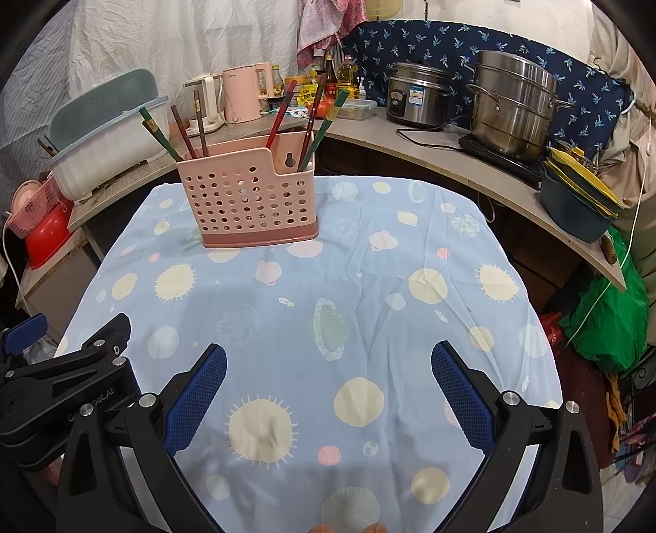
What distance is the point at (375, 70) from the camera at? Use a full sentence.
From the look of it, the point at (375, 70) is 101 centimeters from the camera.
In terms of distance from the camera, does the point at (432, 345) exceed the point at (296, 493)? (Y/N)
Y
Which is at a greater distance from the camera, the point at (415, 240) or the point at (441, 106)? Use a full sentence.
Between the point at (441, 106) and the point at (415, 240), the one that lies farther from the camera is the point at (441, 106).
